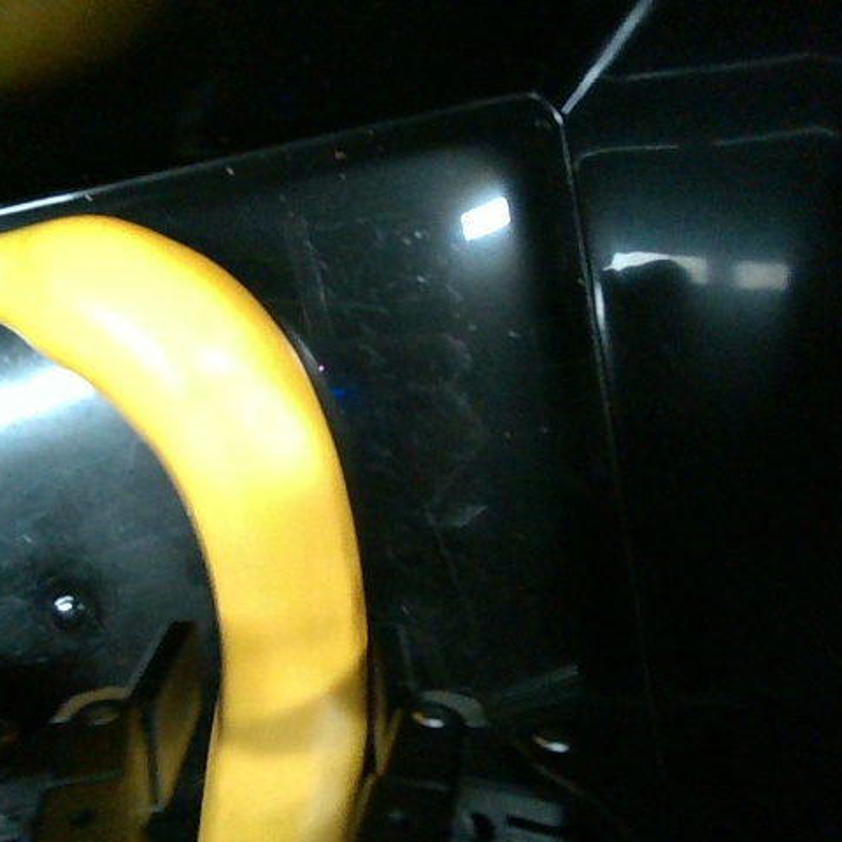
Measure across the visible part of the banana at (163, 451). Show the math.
True size ≈ 13.0 cm
Edge pixels: (31, 226), (355, 779)
Size in the image = √((355 - 31)² + (779 - 226)²) = 641 px
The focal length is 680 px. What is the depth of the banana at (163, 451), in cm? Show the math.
Distance = focal length × true size / size in the image = 680 × 13.0 / 641 = 13.8 cm
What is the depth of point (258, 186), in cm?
17.1
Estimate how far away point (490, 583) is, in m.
0.176
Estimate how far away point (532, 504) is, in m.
0.173
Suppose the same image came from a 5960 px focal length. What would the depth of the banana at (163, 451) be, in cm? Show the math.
Distance = focal length × true size / size in the image = 5960 × 13.0 / 641 = 120.9 cm
